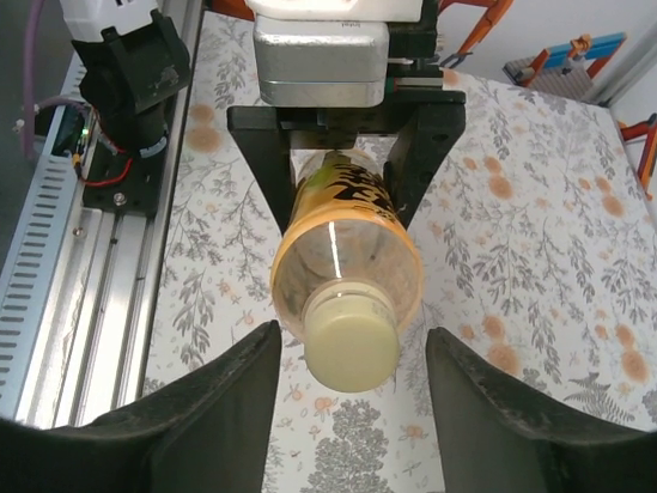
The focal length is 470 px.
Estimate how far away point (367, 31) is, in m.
0.14
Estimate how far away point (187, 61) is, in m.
0.44
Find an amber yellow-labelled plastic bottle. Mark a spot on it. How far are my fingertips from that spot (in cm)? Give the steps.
Where the fingertips would meet: pixel (352, 336), depth ≈ 14.9 cm
Amber yellow-labelled plastic bottle: pixel (346, 247), depth ≈ 17.0 cm
Forward = object depth - fingertip depth = 17.0 - 14.9 = 2.1 cm
Right of the fingertips ≈ -0.2 cm
Down from the fingertips ≈ -2.9 cm
Distance = √(forward² + right² + down²) = √(2.1² + (-0.2)² + (-2.9)²) = 3.6 cm
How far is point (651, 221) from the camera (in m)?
0.75
